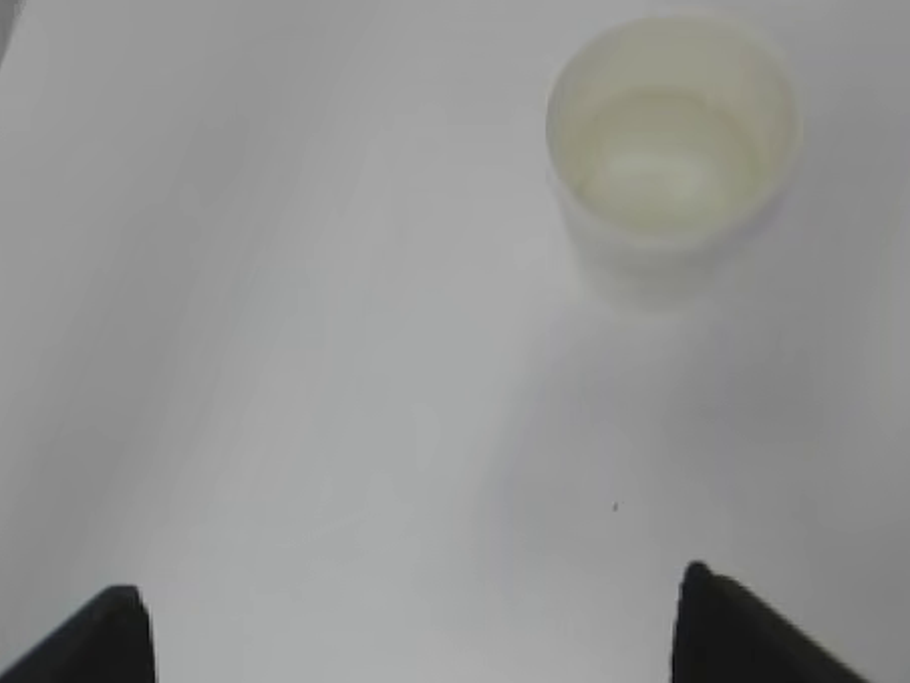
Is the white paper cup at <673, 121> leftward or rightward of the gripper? Right.
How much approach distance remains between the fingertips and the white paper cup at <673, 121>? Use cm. Approx. 23.8 centimetres.
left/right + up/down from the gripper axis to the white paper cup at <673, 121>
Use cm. Right: 9.1 centimetres and up: 3.1 centimetres.
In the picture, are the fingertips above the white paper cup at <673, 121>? No.
